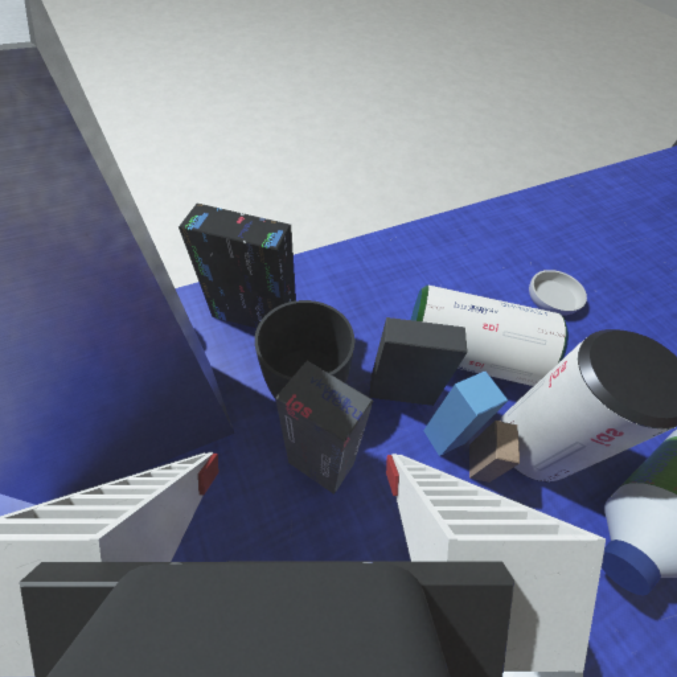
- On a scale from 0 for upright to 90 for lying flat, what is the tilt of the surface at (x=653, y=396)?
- roughly 90 degrees
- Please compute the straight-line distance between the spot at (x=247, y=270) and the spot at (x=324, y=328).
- roughly 7.7 cm
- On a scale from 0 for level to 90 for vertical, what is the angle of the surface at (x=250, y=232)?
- roughly 0 degrees
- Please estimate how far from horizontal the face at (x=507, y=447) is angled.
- roughly 0 degrees
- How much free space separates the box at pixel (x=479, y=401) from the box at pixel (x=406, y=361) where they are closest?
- roughly 1.6 cm
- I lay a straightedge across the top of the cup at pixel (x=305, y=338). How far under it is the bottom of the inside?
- roughly 6.2 cm
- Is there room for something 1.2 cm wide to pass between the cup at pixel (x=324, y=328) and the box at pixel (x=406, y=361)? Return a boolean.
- true
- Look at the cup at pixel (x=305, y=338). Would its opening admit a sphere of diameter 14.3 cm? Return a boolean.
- false
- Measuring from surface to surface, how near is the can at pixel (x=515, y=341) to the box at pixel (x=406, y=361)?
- roughly 0.8 cm
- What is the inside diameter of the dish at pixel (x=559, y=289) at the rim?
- roughly 5.4 cm
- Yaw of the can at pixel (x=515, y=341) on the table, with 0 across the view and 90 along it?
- roughly 14 degrees
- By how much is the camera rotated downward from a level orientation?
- roughly 54 degrees
